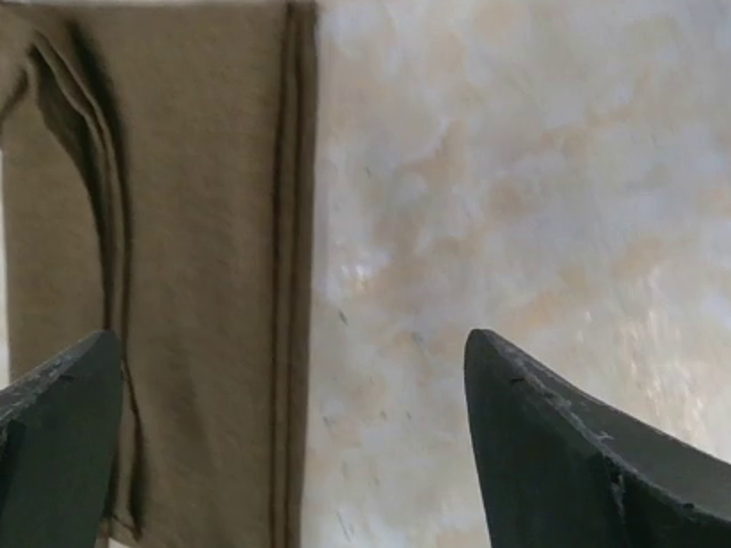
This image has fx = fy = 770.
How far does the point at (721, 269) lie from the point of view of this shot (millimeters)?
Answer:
211 mm
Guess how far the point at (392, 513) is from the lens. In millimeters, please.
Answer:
281 mm
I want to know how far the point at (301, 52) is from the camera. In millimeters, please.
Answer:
260 mm
